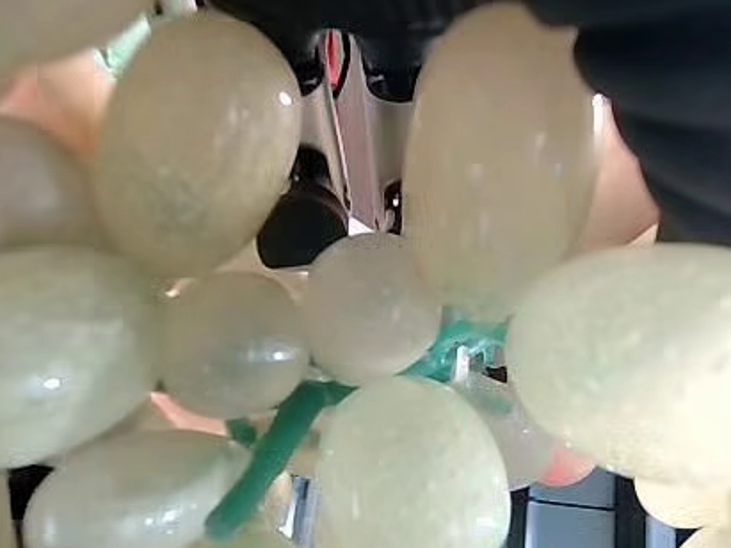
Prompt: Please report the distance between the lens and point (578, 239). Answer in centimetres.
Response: About 7.1 cm.

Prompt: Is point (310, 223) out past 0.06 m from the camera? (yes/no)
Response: Yes.

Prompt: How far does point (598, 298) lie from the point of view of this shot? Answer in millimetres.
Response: About 67 mm.

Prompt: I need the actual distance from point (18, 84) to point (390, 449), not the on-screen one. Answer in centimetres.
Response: About 7.3 cm.

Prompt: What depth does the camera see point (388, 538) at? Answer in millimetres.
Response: About 71 mm.

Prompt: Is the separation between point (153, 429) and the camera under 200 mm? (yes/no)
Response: Yes.

